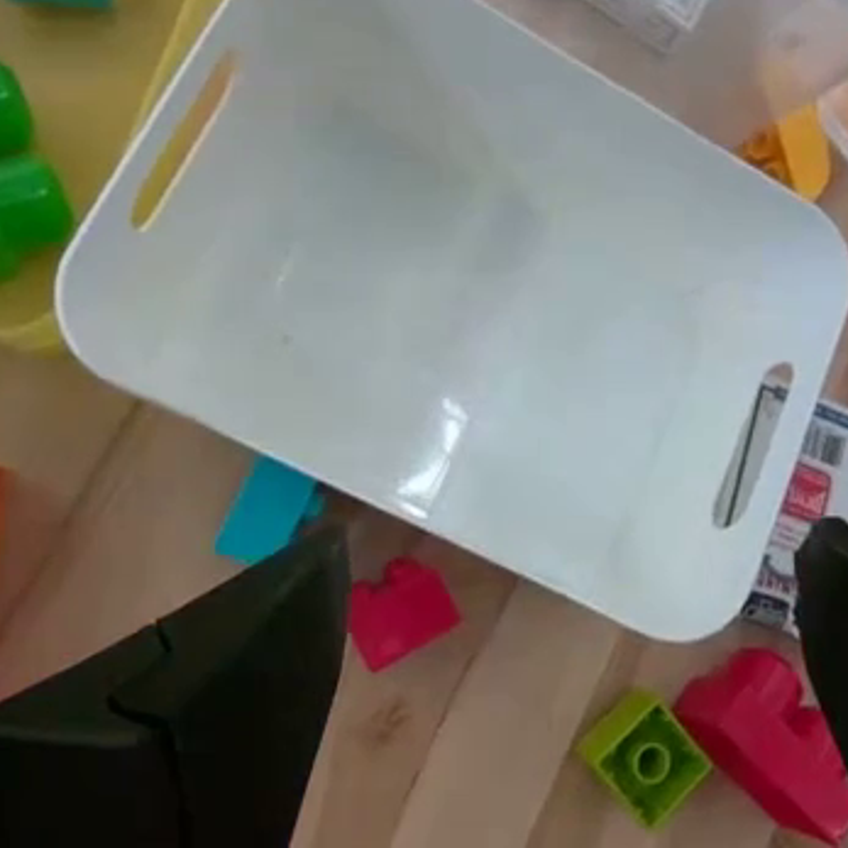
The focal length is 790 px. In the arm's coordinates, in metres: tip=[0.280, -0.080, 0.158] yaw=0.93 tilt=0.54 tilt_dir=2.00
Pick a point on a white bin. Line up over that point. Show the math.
White bin: pixel (467, 287)
Where the gripper would land: (418, 532)
Offset right in the image: about 0.027 m
Offset up in the image: about 0.088 m
Image right, in the arm's axes = (cos(yaw), sin(yaw)) = (cos(0.93), sin(0.93)) = (0.598, 0.802)
Image up, in the arm's axes = (-sin(yaw), cos(yaw)) = (-0.802, 0.598)
Move = offset right * image right + offset up * image up = 0.027 * (0.598, 0.802) + 0.088 * (-0.802, 0.598) = (-0.054, 0.074) m
New position = tip + move = (0.280, -0.080) + (-0.054, 0.074) = (0.226, -0.006) m
Distance to move = sqrt((-0.054)^2 + 0.074^2) = 0.092 m
Lined up already (within 0.02 m)? 0.092 >= 0.02, so no
